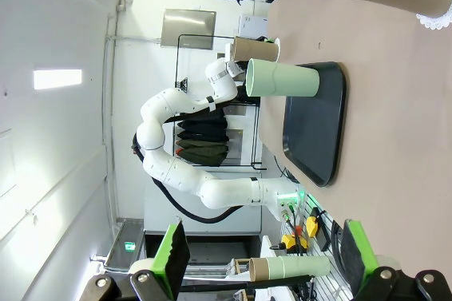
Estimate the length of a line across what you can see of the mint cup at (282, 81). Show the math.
Actual span ≈ 7.0 cm
Edge pixels: (282, 64), (282, 95)
Span in the image = 95 − 64 = 31 px
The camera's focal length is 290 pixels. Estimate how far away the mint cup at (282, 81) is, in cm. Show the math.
Distance = focal length × actual span / span in the image = 290 × 7.0 / 31 = 65.5 cm
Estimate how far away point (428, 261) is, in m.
0.30
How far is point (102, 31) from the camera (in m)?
3.08
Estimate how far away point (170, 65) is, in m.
3.80
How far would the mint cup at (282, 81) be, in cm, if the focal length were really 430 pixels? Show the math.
Distance = focal length × actual span / span in the image = 430 × 7.0 / 31 = 97.1 cm
